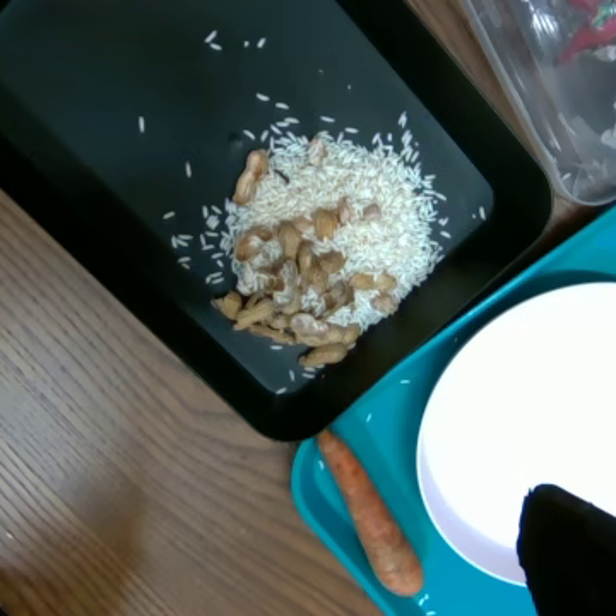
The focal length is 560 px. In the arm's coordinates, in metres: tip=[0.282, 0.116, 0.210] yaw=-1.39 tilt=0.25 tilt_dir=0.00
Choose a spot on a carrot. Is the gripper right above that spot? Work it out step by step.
Carrot: pixel (394, 562)
Where the gripper would land: (237, 291)
Gap right in the picture ≈ 0.090 m
Gap up in the picture ≈ -0.153 m
Picture right, in the arm's axes = (cos(yaw), sin(yaw)) = (cos(-1.39), sin(-1.39)) = (0.180, -0.984)
Picture up, in the arm's axes = (-sin(yaw), cos(yaw)) = (0.984, 0.180)
Move = gap right × picture right + gap up × picture up = 0.090 × (0.180, -0.984) + (-0.153) × (0.984, 0.180) = (-0.134, -0.116) m
Target = tip + move = (0.282, 0.116) + (-0.134, -0.116) = (0.148, 0.000) m
Distance to move = √((-0.134)² + (-0.116)²) = 0.177 m
Lined up (within 0.02 m)? 0.177 ≥ 0.02, so no
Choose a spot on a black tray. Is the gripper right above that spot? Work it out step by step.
Black tray: pixel (33, 76)
Where the gripper would land: (237, 291)
Gap right in the picture ≈ -0.102 m
Gap up in the picture ≈ 0.107 m
Picture right, in the arm's axes = (cos(yaw), sin(yaw)) = (cos(-1.39), sin(-1.39)) = (0.180, -0.984)
Picture up, in the arm's axes = (-sin(yaw), cos(yaw)) = (0.984, 0.180)
Move = gap right × picture right + gap up × picture up = -0.102 × (0.180, -0.984) + 0.107 × (0.984, 0.180) = (0.087, 0.120) m
Target = tip + move = (0.282, 0.116) + (0.087, 0.120) = (0.369, 0.236) m
Distance to move = √(0.087² + 0.120²) = 0.148 m
Lined up (within 0.02 m)? 0.148 ≥ 0.02, so no
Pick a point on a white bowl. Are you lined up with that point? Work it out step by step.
White bowl: pixel (591, 401)
Where the gripper would land: (237, 291)
Gap right in the picture ≈ 0.207 m
Gap up in the picture ≈ -0.064 m
Picture right, in the arm's axes = (cos(yaw), sin(yaw)) = (cos(-1.39), sin(-1.39)) = (0.180, -0.984)
Picture up, in the arm's axes = (-sin(yaw), cos(yaw)) = (0.984, 0.180)
Move = gap right × picture right + gap up × picture up = 0.207 × (0.180, -0.984) + (-0.064) × (0.984, 0.180) = (-0.026, -0.215) m
Target = tip + move = (0.282, 0.116) + (-0.026, -0.215) = (0.256, -0.099) m
Distance to move = √((-0.026)² + (-0.215)²) = 0.217 m
Lined up (within 0.02 m)? 0.217 ≥ 0.02, so no
